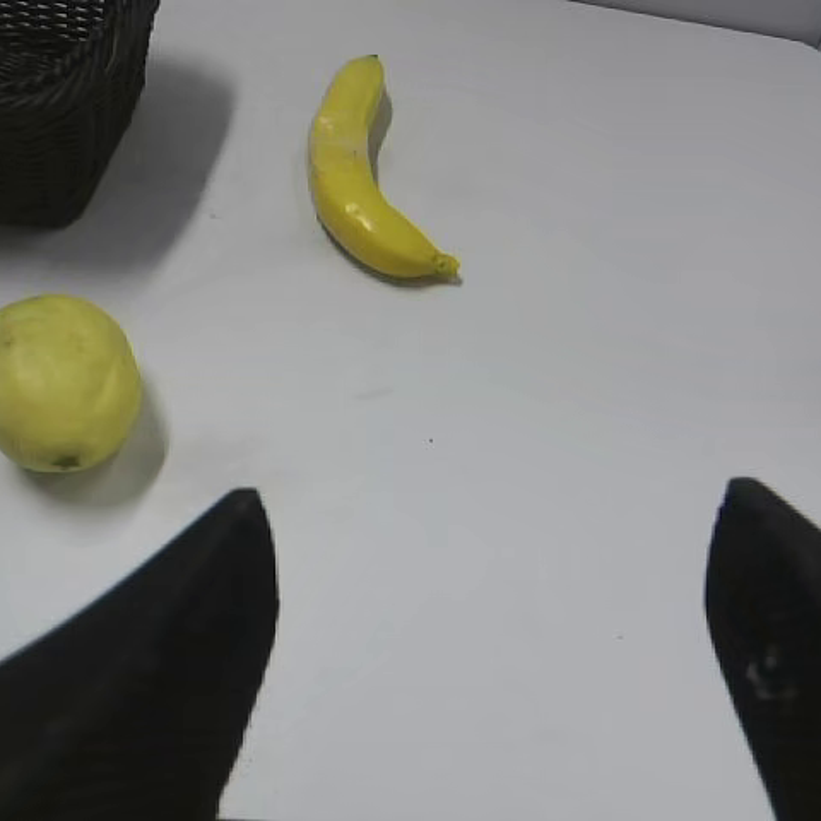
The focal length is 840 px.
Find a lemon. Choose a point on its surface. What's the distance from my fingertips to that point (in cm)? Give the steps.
Where the fingertips would meet: pixel (498, 555), depth ≈ 12.1 cm
Lemon: pixel (55, 380), depth ≈ 33.3 cm
Forward = object depth - fingertip depth = 33.3 - 12.1 = 21.2 cm
Right of the fingertips ≈ -17.6 cm
Down from the fingertips ≈ -2.5 cm
Total distance = √(forward² + right² + down²) = √(21.2² + (-17.6)² + (-2.5)²) = 27.7 cm
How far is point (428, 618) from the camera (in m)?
0.352
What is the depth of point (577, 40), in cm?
64.1
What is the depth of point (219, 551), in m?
0.099
